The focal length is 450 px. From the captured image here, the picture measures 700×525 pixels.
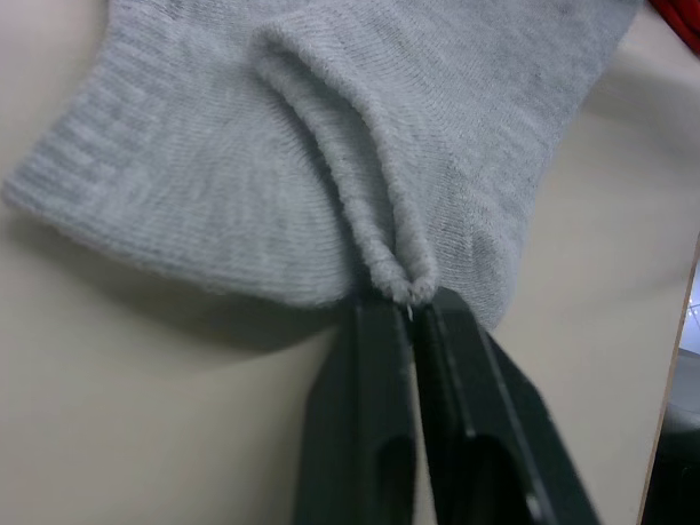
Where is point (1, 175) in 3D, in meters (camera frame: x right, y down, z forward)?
(-0.056, -0.014, 0.072)

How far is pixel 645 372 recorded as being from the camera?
0.427 ft

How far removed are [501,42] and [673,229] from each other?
94mm

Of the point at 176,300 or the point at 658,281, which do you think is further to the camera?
the point at 658,281

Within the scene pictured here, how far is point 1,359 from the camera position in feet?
0.218

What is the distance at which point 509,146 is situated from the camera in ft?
0.415

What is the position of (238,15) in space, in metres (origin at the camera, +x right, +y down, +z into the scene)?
(-0.025, -0.055, 0.099)

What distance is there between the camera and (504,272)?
10.5 centimetres

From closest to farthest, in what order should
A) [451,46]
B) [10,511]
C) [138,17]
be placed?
1. [10,511]
2. [138,17]
3. [451,46]

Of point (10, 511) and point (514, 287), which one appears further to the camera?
point (514, 287)

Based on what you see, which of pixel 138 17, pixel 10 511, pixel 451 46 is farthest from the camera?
pixel 451 46

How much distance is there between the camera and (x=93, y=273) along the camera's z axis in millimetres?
72

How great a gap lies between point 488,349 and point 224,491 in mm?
49

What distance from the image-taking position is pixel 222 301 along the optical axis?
0.078m

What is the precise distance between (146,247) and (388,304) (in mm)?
40

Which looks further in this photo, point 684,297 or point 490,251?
point 684,297

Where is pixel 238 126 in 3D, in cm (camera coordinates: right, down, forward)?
(-2.1, -2.6, 8.6)

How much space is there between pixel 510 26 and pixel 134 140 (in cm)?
13.4

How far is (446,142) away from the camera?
0.109 meters

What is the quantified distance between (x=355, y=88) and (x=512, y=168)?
5.5 cm

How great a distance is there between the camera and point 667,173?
17.8 cm

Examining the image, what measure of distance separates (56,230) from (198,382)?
34mm

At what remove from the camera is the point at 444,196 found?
10.1cm
